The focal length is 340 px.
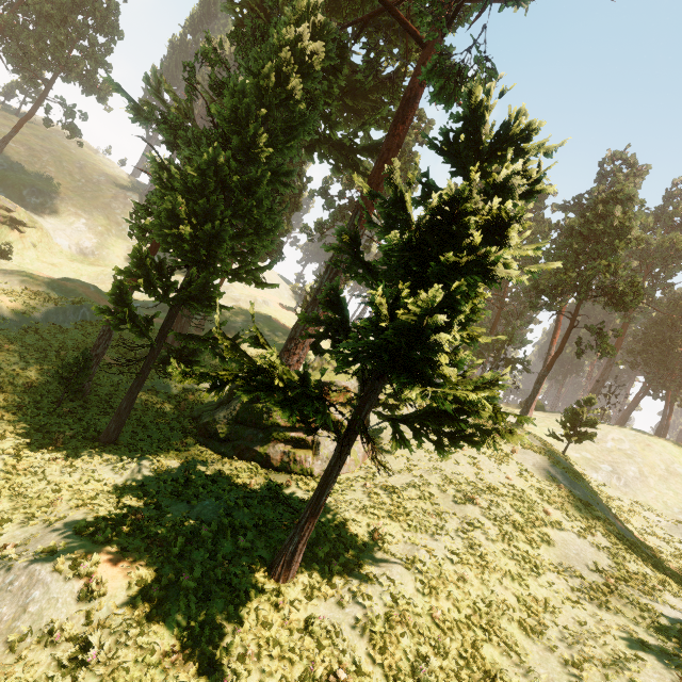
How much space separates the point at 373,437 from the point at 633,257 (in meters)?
52.7

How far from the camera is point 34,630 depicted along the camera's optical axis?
7785mm

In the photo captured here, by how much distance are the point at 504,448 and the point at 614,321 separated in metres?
67.7

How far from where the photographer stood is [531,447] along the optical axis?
2427 centimetres

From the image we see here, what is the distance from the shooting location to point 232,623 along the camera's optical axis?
350 inches

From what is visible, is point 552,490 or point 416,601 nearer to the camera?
point 416,601

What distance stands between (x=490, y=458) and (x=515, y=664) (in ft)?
38.1

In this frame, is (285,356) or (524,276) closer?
(524,276)

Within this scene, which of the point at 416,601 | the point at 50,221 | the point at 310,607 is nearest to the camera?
the point at 310,607

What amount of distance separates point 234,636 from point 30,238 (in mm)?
57353

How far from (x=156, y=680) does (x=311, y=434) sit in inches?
256

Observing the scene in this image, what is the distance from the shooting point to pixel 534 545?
14891 mm

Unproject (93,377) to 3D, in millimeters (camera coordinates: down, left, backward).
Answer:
(2360, 15905, -21891)

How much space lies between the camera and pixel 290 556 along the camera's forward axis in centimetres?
1050

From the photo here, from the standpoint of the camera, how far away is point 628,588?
548 inches

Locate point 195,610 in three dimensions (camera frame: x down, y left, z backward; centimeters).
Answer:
(698, 378, -885)

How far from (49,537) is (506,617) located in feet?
48.9

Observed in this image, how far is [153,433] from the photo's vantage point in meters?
19.7

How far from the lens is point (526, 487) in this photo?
18.8 metres

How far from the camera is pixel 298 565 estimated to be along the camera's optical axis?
10.7 m

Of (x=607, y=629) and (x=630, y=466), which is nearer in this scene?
(x=607, y=629)

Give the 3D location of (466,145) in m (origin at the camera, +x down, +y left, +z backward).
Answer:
(-6.33, -4.05, -11.03)

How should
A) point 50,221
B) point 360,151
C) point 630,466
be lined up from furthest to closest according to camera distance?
point 50,221, point 630,466, point 360,151
